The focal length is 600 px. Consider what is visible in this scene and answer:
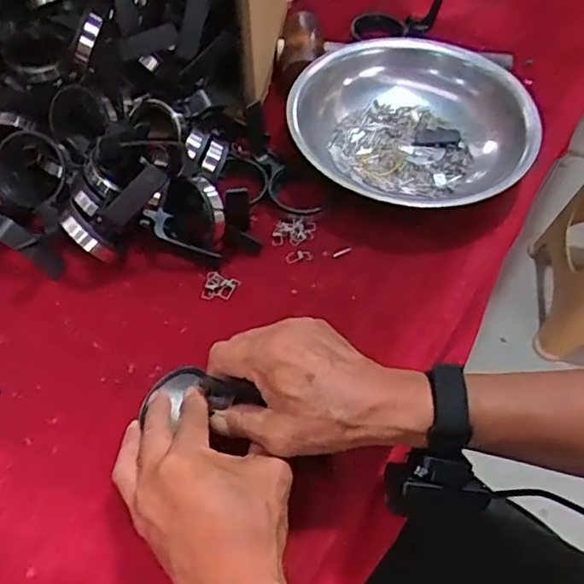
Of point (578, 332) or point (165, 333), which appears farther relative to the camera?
point (578, 332)

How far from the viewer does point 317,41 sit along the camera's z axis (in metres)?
0.630

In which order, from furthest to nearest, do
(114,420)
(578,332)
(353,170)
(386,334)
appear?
1. (578,332)
2. (353,170)
3. (386,334)
4. (114,420)

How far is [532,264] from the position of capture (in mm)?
1287

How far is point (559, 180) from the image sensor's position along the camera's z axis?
4.398 ft

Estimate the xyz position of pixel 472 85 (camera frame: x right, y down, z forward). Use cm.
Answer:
(18.4, -21.0, 61.5)

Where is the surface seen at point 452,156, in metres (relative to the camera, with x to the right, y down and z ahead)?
(0.165, -0.140, 0.623)

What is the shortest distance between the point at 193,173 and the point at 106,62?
0.535 feet

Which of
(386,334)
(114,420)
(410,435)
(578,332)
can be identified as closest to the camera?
(410,435)

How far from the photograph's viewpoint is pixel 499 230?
597 millimetres

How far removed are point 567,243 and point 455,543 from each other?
931mm

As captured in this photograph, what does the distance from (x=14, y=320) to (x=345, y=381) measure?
0.312 meters

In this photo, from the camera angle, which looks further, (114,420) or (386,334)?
(386,334)

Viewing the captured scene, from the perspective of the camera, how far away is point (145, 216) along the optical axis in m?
0.551

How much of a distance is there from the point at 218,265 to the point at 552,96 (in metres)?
0.428

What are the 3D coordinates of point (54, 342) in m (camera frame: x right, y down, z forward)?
(-0.207, 0.044, 0.524)

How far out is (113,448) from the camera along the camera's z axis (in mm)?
477

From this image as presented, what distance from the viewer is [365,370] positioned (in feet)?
1.348

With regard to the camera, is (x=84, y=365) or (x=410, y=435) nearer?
(x=410, y=435)

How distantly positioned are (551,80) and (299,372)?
0.500 meters

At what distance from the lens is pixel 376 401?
39.3 cm

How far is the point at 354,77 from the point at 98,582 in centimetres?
50.7

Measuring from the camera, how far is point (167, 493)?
368 millimetres
